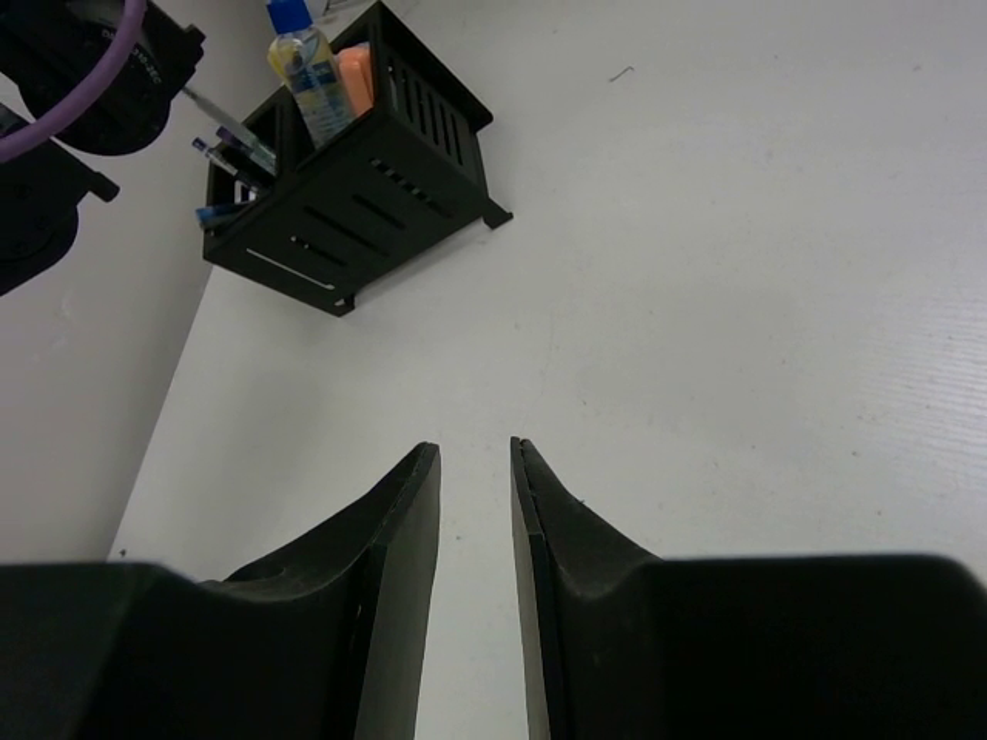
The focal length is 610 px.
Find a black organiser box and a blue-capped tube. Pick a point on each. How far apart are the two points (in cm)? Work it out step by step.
Black organiser box: at (347, 185), depth ≈ 39.3 cm
Blue-capped tube: at (301, 62), depth ≈ 36.7 cm
Offset in the image plane ≈ 7.1 cm
Depth offset = 39.3 - 36.7 = 2.6 cm
Straight-line distance = √(offset in the image plane² + depth offset²) = √(7.1² + 2.6²) = 7.6 cm
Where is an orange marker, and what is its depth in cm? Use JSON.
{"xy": [355, 70], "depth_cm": 37.4}
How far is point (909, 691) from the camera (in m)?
0.029
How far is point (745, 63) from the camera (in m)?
0.371
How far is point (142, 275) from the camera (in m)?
0.698
